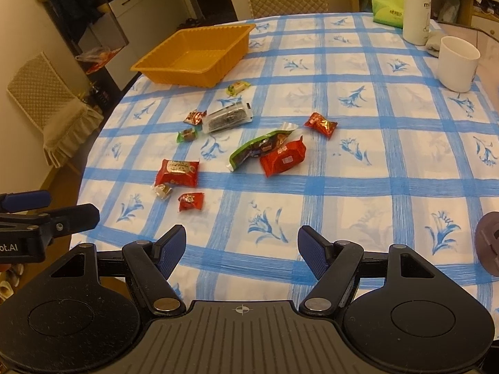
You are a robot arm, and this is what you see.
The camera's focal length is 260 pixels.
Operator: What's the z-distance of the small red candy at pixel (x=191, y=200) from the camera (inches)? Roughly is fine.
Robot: 14in
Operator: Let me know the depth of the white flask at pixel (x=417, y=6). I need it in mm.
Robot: 380mm
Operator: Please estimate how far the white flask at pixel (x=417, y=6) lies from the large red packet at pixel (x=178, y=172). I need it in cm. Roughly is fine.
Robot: 59cm
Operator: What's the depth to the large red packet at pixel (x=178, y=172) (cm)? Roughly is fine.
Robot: 36cm
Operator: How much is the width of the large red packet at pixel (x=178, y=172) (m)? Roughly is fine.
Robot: 0.04m
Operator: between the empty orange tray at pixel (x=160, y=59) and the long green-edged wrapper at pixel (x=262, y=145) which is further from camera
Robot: the empty orange tray
